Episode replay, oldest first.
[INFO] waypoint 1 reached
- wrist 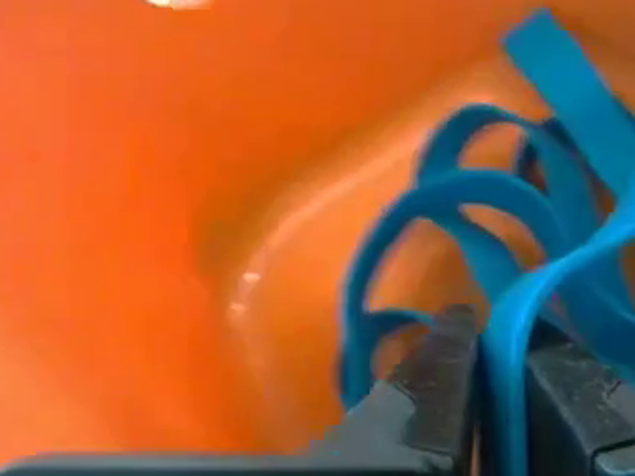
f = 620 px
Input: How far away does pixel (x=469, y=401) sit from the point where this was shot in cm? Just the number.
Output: 6.8
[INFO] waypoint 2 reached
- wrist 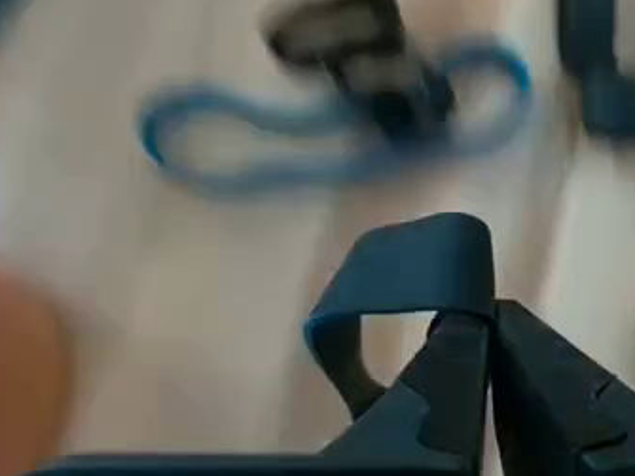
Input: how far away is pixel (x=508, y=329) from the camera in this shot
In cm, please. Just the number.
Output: 8.9
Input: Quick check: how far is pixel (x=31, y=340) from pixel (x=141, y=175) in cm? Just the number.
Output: 7.4
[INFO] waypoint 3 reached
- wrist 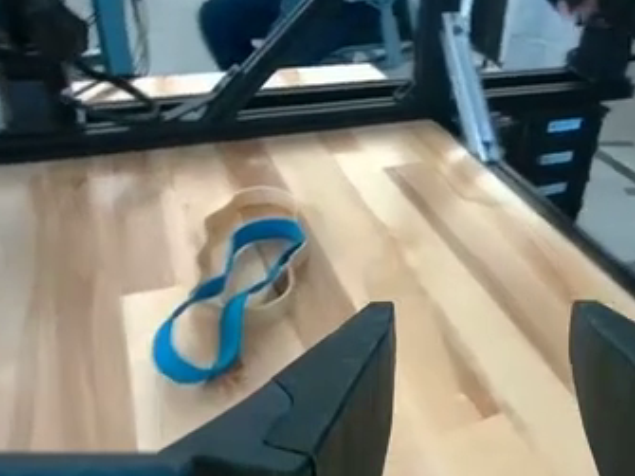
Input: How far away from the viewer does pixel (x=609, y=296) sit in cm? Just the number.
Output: 39.2
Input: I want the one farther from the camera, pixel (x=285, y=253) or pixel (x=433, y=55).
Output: pixel (x=433, y=55)
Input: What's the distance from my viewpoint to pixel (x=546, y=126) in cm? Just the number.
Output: 67.4
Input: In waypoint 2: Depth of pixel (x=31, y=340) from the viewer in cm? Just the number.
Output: 25.6
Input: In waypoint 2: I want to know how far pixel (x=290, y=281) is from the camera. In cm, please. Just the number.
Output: 24.0
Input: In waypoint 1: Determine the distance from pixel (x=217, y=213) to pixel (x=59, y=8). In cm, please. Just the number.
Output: 7.2
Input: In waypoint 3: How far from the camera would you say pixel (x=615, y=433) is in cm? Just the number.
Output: 8.1
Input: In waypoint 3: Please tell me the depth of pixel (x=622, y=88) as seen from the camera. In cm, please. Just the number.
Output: 69.3
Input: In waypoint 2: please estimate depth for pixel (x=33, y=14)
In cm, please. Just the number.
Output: 29.0
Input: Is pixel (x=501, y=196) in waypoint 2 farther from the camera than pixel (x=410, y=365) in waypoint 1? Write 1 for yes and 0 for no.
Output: 1
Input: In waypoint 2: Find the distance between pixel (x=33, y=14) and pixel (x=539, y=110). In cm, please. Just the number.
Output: 22.1
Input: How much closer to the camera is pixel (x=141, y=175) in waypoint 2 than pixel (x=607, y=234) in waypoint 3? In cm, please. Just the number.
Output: 167.4
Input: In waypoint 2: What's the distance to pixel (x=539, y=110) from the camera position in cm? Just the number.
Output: 23.0
